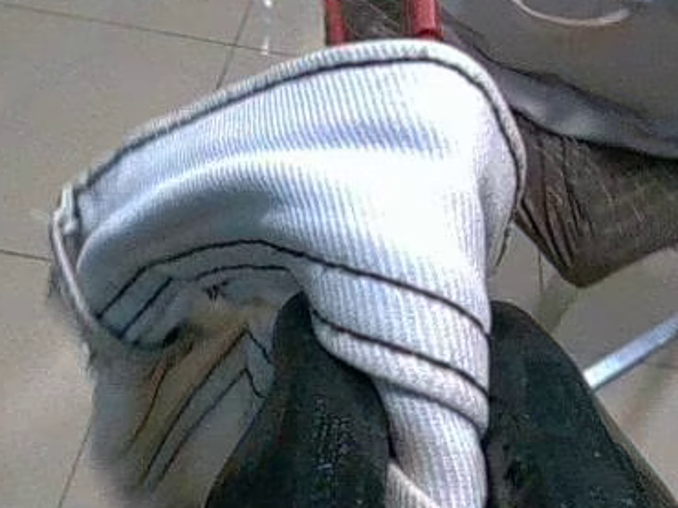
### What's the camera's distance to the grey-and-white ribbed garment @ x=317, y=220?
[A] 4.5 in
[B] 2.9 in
B

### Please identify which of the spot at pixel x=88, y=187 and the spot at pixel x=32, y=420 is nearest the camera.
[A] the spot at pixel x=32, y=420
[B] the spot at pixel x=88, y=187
B

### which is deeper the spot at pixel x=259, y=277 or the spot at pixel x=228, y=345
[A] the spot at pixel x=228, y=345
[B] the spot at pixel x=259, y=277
A

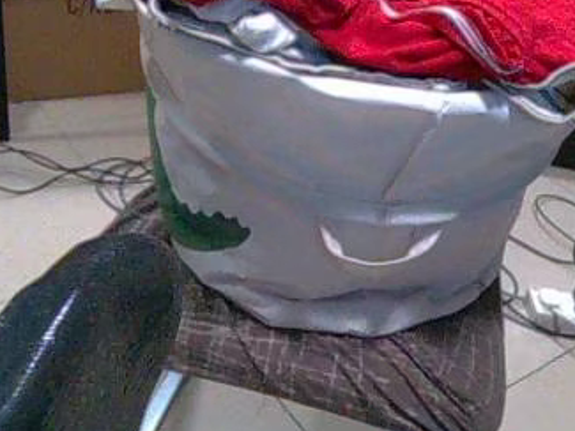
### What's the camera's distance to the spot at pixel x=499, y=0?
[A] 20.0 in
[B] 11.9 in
A

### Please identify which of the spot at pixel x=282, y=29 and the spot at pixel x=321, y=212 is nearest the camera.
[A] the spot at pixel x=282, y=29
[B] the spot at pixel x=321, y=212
A

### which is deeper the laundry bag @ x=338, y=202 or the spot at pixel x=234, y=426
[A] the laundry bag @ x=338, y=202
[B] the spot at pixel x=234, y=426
B

